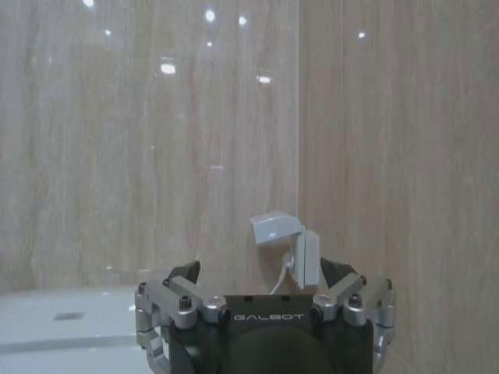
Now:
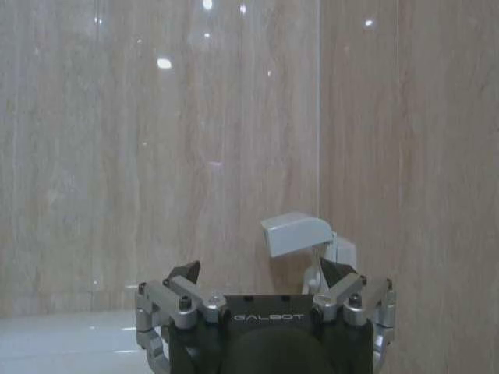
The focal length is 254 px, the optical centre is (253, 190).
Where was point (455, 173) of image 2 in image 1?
[373, 184]
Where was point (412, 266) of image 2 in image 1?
[352, 248]
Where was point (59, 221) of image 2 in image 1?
[96, 218]
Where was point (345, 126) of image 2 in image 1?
[317, 143]
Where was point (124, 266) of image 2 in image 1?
[145, 253]
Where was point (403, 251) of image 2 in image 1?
[348, 238]
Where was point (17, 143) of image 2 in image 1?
[64, 159]
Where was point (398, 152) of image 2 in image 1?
[346, 167]
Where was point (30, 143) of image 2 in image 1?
[74, 159]
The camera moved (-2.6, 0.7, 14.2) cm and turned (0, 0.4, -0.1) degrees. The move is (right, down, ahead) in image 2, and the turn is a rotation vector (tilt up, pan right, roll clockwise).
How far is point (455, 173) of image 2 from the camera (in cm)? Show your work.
Same point in image 1: (373, 184)
Lens distortion: small
Corrected for the turn = (373, 184) rotated by (0, -0.4, 0.1) degrees = (371, 184)
Disparity in x = 371 - 455 = -84 px
Pixels from centre = 371 - 253 = 118 px
Depth = (focal length · move right - pixels from centre · move ahead) / disparity = (254 · (-2.6) - 118 · 14.2) / (-84) = (-660.4 - 1675.6) / (-84) = -2336 / (-84) = 27.8 cm
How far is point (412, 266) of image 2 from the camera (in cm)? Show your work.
Same point in image 1: (352, 248)
Lens distortion: small, but non-square pixels can throw off triangulation
Depth by eye ≈ 32.5 cm
